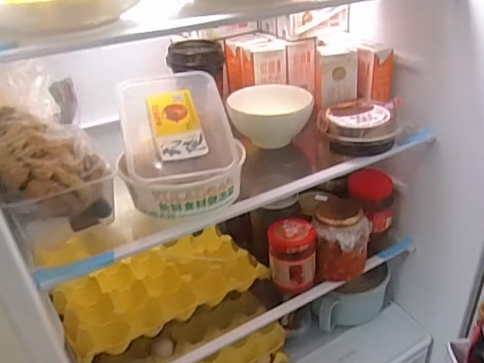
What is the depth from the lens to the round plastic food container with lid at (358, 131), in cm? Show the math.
Opposite edges: (318, 127), (398, 127)
Physical size parallel to the image plane: about 11.3 cm
Apparent size = 398 - 318 = 80 px
Focal length: about 480 px
Depth = focal length * physical size / apparent size = 480 * 11.3 / 80 = 67.8 cm
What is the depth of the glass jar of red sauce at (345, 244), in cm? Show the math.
Opposite edges: (339, 197), (345, 282)
Physical size parallel to the image plane: about 13.0 cm
Apparent size = sqrt((345 - 339)^2 + (282 - 197)^2) = 85 px
Depth = focal length * physical size / apparent size = 480 * 13.0 / 85 = 73.4 cm
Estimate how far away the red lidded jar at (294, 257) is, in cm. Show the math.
Opposite edges: (291, 217), (291, 297)
Physical size parallel to the image plane: about 11.9 cm
Apparent size = 297 - 217 = 80 px
Depth = focal length * physical size / apparent size = 480 * 11.9 / 80 = 71.4 cm
